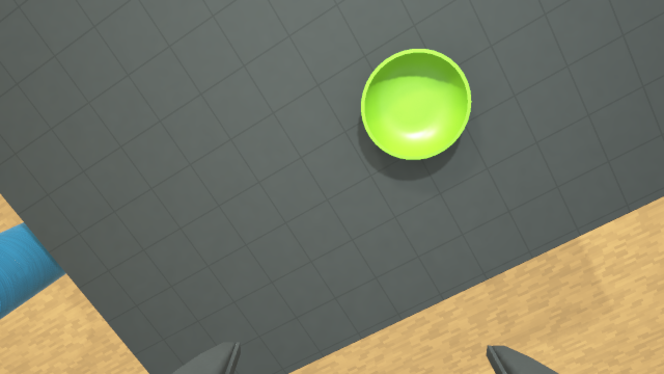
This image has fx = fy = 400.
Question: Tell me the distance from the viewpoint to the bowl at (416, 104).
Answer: Around 0.367 m.

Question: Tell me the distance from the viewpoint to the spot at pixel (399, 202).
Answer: Around 0.398 m.

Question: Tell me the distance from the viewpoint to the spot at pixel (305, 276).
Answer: Around 0.427 m.

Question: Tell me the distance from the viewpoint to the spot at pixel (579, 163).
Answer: Around 0.379 m.

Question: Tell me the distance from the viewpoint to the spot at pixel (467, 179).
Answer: Around 0.388 m.

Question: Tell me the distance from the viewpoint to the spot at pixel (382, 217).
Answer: Around 0.404 m.

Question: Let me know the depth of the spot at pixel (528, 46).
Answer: The depth is 0.353 m.

